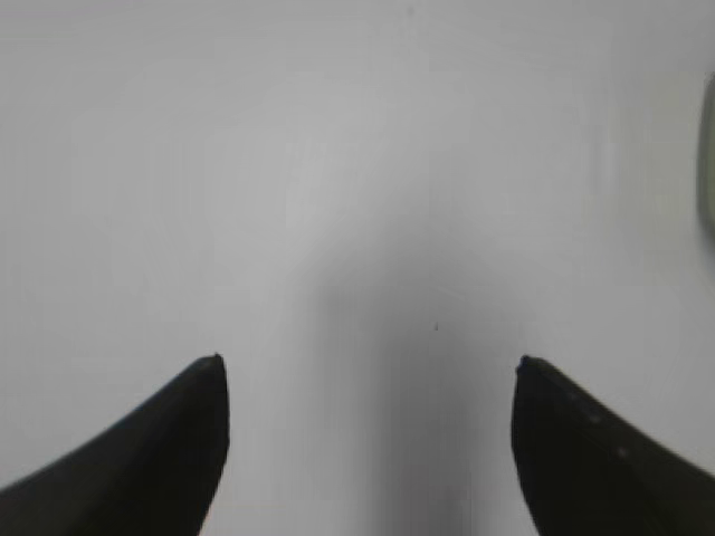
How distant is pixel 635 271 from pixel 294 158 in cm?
21.9

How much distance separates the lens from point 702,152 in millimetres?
326

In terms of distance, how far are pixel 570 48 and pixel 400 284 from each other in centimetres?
18.1

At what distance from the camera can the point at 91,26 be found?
0.333m

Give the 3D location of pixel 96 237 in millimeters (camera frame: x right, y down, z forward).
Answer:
(-157, -8, 334)

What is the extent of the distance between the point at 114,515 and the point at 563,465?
69 millimetres

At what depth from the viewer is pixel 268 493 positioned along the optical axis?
0.341m

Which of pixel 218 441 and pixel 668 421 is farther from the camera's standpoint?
pixel 668 421

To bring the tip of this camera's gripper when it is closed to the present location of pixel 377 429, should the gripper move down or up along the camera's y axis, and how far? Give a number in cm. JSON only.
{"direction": "down", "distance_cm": 8.0}

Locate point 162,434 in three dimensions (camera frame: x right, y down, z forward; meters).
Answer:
(-0.030, 0.029, 0.086)

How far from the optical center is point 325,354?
1.118 feet

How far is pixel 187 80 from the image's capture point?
33.6 centimetres

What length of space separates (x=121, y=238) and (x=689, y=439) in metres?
0.369

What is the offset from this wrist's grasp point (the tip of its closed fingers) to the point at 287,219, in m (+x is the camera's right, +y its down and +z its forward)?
(-0.045, -0.050, 0.219)

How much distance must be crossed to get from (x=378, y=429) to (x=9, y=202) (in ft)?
0.859

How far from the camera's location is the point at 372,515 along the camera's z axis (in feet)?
1.126

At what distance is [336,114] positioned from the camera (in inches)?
13.38

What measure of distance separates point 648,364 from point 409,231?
0.545ft

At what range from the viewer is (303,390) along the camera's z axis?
340mm

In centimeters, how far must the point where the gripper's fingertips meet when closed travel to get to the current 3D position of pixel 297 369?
22.7

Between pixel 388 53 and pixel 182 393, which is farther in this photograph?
pixel 388 53

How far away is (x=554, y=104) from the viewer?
1.130 feet

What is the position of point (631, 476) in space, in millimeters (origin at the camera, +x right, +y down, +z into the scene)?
(37, 31, 75)

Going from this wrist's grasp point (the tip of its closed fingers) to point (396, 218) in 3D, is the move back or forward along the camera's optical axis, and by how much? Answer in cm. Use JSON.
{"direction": "forward", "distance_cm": 22.1}

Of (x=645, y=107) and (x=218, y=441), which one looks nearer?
(x=218, y=441)
